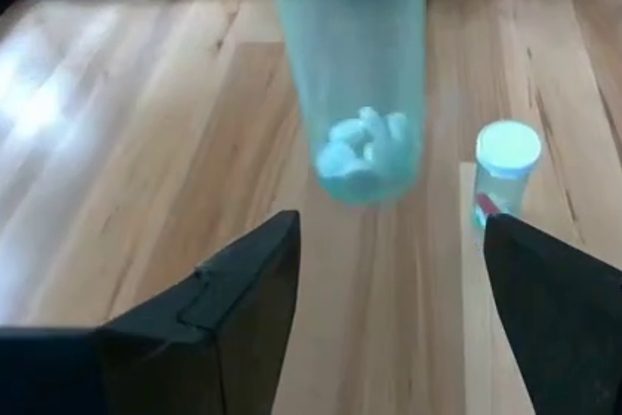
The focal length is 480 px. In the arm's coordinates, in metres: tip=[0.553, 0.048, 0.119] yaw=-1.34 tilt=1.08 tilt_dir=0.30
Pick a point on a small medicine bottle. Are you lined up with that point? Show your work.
Small medicine bottle: at (508, 140)
Going straight down, the gripper lands at: (421, 393)
Error right in the picture: about 0.046 m
Error up in the picture: about 0.081 m
Picture right, in the arm's axes = (cos(yaw), sin(yaw)) = (cos(-1.34), sin(-1.34)) = (0.229, -0.973)
Picture up, in the arm's axes = (-sin(yaw), cos(yaw)) = (0.973, 0.229)
Move = error right * picture right + error up * picture up = 0.046 * (0.229, -0.973) + 0.081 * (0.973, 0.229) = (0.089, -0.026) m
Goal = tip + move = (0.553, 0.048) + (0.089, -0.026) = (0.642, 0.022) m
Distance to move = sqrt(0.089^2 + (-0.026)^2) = 0.093 m
Lined up (within 0.02 m)? 0.093 >= 0.02, so no
